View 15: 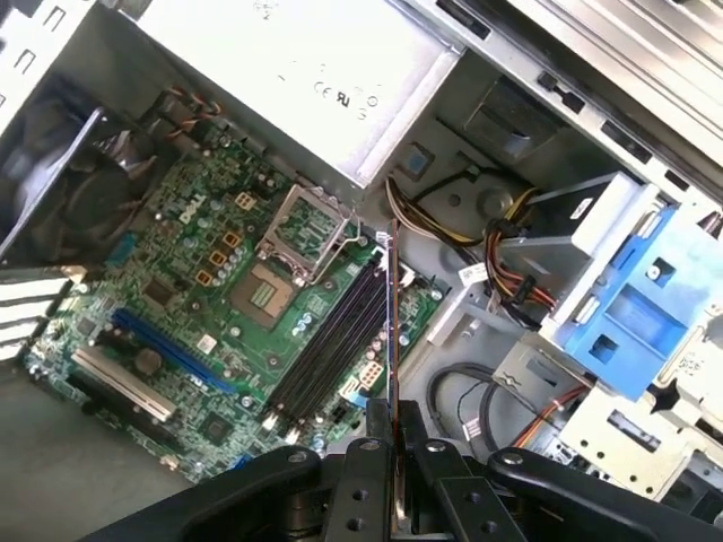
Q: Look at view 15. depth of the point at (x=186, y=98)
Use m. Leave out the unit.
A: 0.282
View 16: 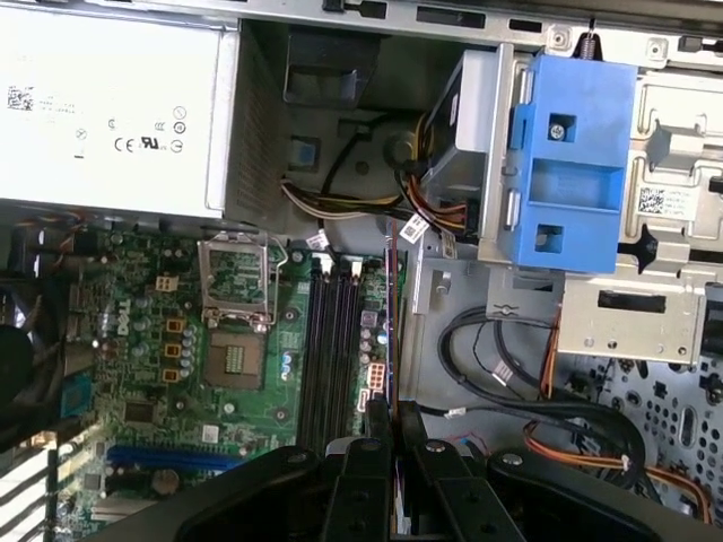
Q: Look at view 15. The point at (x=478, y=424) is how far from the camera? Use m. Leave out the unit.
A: 0.365
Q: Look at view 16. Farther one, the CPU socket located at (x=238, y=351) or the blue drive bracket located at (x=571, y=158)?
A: CPU socket
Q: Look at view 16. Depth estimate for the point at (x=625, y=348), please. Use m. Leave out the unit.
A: 0.184
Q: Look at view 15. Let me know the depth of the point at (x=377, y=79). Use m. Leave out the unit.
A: 0.204
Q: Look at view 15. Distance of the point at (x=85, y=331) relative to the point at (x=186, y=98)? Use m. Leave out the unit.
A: 0.200
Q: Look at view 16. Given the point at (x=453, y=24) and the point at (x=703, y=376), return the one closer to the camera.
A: point at (x=453, y=24)
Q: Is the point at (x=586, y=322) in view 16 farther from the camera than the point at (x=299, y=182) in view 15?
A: Nope.
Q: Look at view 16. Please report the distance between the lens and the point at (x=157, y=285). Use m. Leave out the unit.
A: 0.313
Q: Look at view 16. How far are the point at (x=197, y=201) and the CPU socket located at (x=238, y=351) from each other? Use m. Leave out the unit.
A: 0.170
